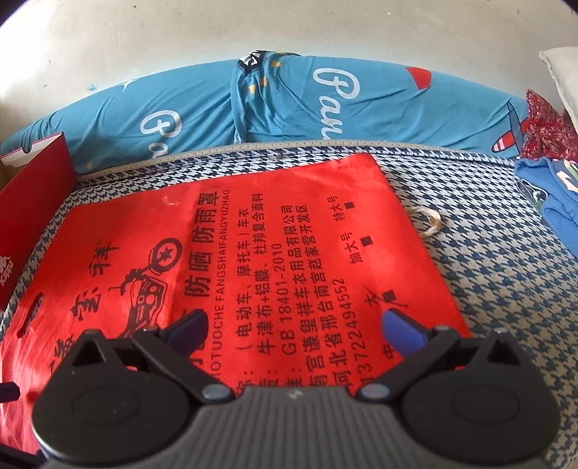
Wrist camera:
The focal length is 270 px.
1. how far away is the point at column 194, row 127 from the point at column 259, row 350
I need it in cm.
38.8 cm
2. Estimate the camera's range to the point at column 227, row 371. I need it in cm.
17.0 cm
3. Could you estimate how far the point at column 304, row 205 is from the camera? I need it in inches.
12.1 in
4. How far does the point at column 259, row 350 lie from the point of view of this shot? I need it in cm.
18.2 cm
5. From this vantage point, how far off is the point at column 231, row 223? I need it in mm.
287 mm
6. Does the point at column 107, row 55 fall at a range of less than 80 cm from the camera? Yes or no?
yes
